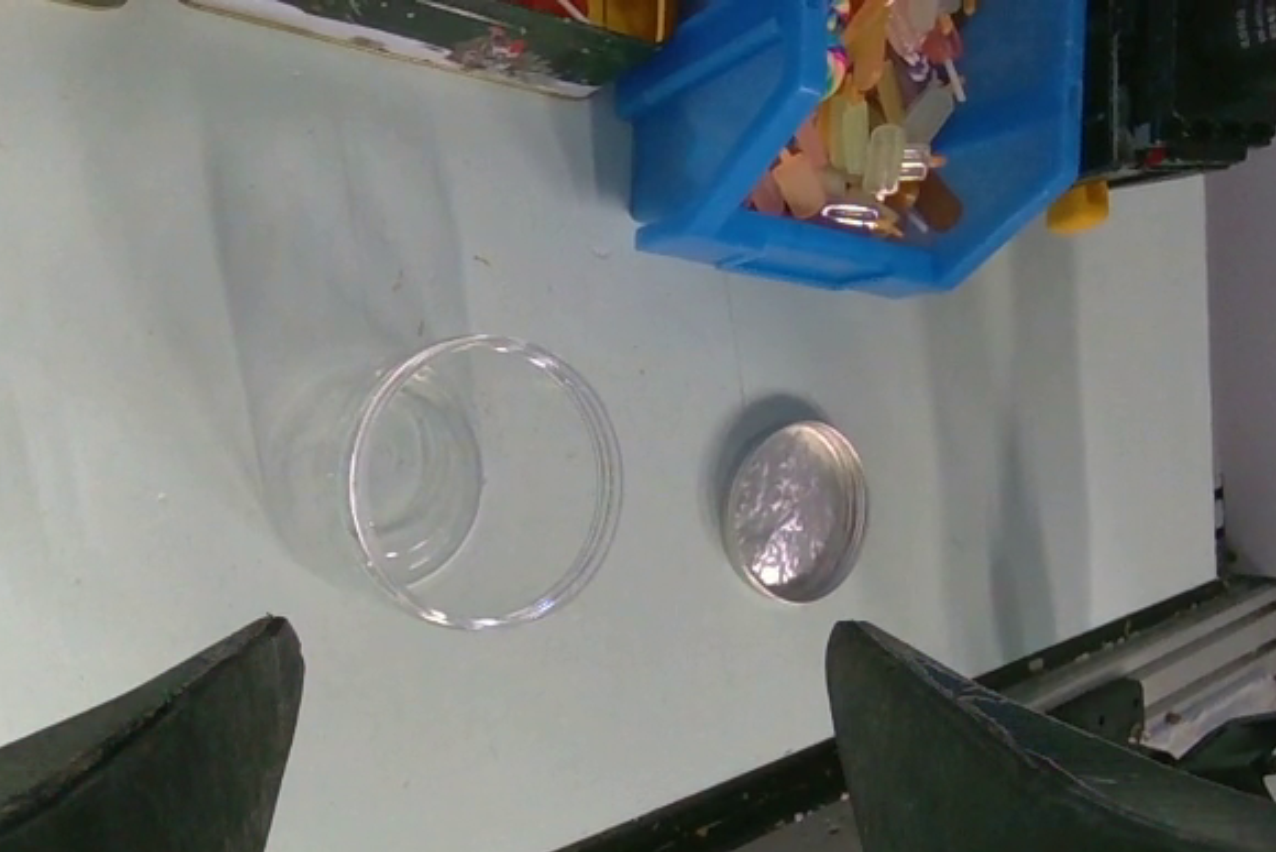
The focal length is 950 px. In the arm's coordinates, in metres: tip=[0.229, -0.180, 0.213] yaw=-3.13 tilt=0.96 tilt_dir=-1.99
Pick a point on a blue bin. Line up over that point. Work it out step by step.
Blue bin: pixel (716, 104)
Where the gripper would land: (255, 561)
Gap right in the picture ≈ 0.148 m
Gap up in the picture ≈ 0.161 m
Picture right, in the arm's axes = (cos(yaw), sin(yaw)) = (cos(-3.13), sin(-3.13)) = (-1.000, -0.012)
Picture up, in the arm's axes = (-sin(yaw), cos(yaw)) = (0.012, -1.000)
Move = gap right × picture right + gap up × picture up = 0.148 × (-1.000, -0.012) + 0.161 × (0.012, -1.000) = (-0.146, -0.163) m
Goal = tip + move = (0.229, -0.180) + (-0.146, -0.163) = (0.083, -0.343) m
Distance to move = √((-0.146)² + (-0.163)²) = 0.219 m
Lined up before the move (within 0.02 m)? 0.219 ≥ 0.02, so no
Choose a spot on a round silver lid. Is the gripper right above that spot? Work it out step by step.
Round silver lid: pixel (793, 522)
Where the gripper would land: (255, 561)
Gap right in the picture ≈ 0.251 m
Gap up in the picture ≈ 0.007 m
Picture right, in the arm's axes = (cos(yaw), sin(yaw)) = (cos(-3.13), sin(-3.13)) = (-1.000, -0.012)
Picture up, in the arm's axes = (-sin(yaw), cos(yaw)) = (0.012, -1.000)
Move = gap right × picture right + gap up × picture up = 0.251 × (-1.000, -0.012) + 0.007 × (0.012, -1.000) = (-0.251, -0.010) m
Goal = tip + move = (0.229, -0.180) + (-0.251, -0.010) = (-0.022, -0.190) m
Distance to move = √((-0.251)² + (-0.010)²) = 0.251 m
Lined up (within 0.02 m)? 0.251 ≥ 0.02, so no
